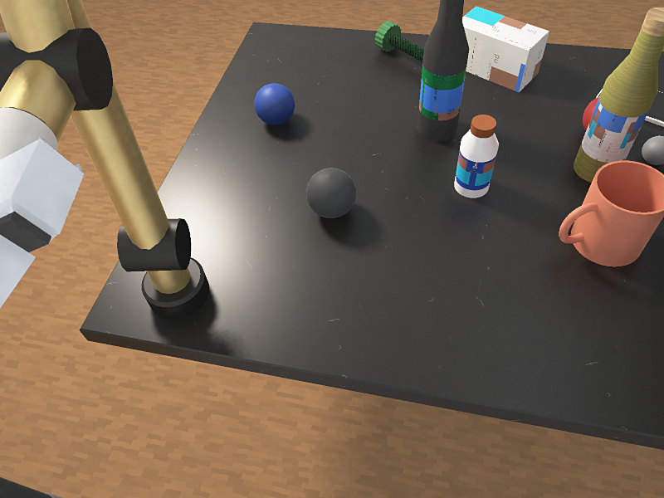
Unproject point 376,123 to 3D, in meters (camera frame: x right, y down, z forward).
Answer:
(0.070, -0.197, 0.880)

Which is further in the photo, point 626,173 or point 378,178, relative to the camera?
point 378,178

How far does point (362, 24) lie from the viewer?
226.5cm

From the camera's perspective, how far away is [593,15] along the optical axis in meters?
2.212

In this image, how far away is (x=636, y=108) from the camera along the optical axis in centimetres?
67.4

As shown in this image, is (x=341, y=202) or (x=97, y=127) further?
(x=341, y=202)

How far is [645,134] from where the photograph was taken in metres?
0.830

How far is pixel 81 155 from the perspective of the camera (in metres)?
1.869

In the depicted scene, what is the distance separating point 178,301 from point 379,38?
59.1cm

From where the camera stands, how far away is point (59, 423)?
1.296m

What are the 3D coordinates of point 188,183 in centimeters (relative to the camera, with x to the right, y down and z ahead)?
(-20.9, -9.5, 82.0)

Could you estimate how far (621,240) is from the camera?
651mm

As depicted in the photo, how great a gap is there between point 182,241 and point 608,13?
7.318 feet

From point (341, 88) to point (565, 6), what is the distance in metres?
1.765

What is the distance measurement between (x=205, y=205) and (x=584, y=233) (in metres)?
0.500

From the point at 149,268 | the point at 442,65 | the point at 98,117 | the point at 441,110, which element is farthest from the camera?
the point at 441,110

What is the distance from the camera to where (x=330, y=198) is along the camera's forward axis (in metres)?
0.715
